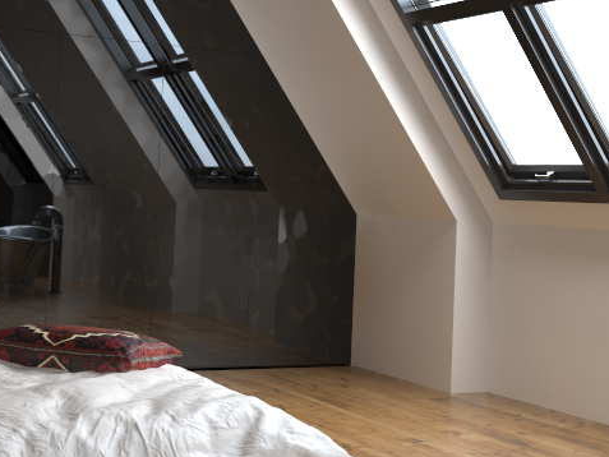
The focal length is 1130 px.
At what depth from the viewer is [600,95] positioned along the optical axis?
550 centimetres

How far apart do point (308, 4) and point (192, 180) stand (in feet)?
4.48

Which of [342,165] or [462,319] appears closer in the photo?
[462,319]

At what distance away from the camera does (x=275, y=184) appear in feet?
24.0

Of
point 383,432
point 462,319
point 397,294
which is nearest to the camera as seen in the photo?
point 383,432

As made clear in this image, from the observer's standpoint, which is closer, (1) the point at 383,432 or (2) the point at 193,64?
(1) the point at 383,432

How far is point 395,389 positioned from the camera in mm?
6727

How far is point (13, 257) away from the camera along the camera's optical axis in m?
6.49

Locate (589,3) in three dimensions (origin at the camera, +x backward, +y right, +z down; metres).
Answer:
(-5.14, 1.29, -1.02)

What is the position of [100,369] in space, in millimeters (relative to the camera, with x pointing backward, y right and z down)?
(-4328, -779, 535)

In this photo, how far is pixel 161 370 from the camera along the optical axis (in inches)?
170

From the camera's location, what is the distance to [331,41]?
21.3 ft

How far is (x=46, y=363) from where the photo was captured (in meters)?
4.42

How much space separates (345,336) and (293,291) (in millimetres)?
507

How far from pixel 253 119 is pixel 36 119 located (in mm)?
1423

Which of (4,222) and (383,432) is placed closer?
(383,432)

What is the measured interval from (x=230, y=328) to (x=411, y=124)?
70.2 inches

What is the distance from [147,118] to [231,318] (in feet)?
4.53

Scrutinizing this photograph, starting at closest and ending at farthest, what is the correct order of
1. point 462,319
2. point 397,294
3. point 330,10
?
1. point 330,10
2. point 462,319
3. point 397,294

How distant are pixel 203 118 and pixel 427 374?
6.81 feet

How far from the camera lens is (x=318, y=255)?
750 centimetres

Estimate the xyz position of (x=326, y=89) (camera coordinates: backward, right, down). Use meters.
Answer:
(-6.88, 0.13, -0.85)

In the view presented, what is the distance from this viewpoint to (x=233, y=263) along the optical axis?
719 cm
